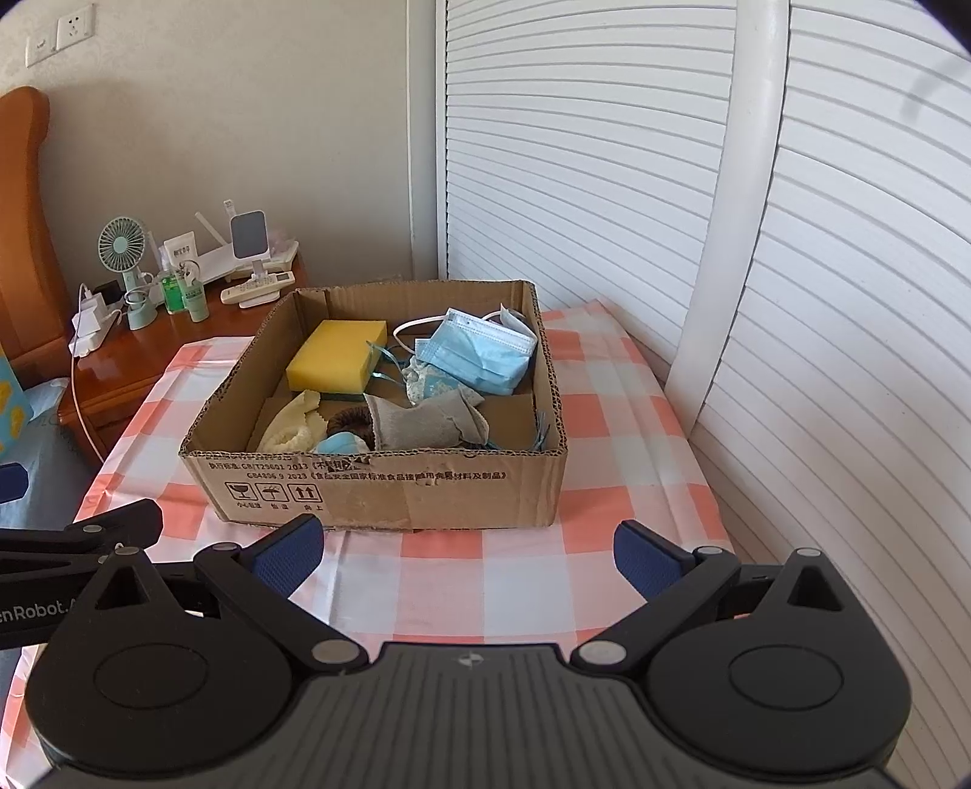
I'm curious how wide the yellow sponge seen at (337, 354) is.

approximately 7.8 cm

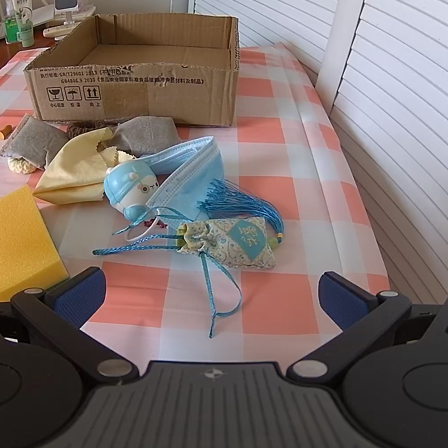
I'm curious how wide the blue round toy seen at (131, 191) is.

approximately 4.4 cm

